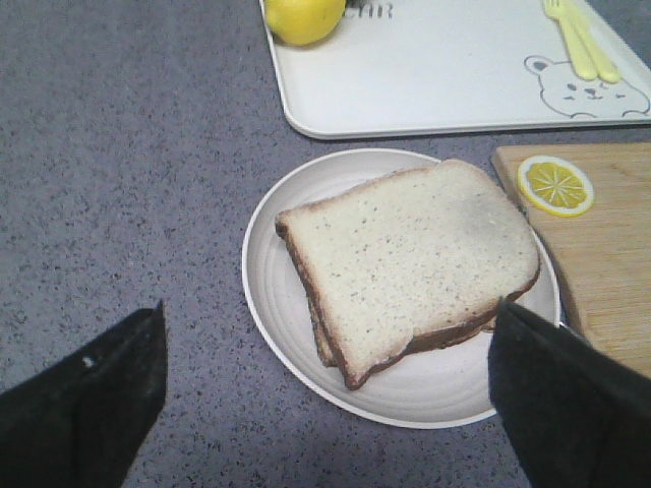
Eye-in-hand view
Q1. What depth would a depth sensor at the camera report for pixel 420,356? Use centimeters. Answer in JSON.
A1. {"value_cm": 30.3}

Q2. What depth would a depth sensor at the camera report for pixel 2,243? Use centimeters. Answer in JSON.
A2. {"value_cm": 31.4}

Q3. What depth would a depth sensor at the camera report for pixel 588,279? Use centimeters. Answer in JSON.
A3. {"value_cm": 33.5}

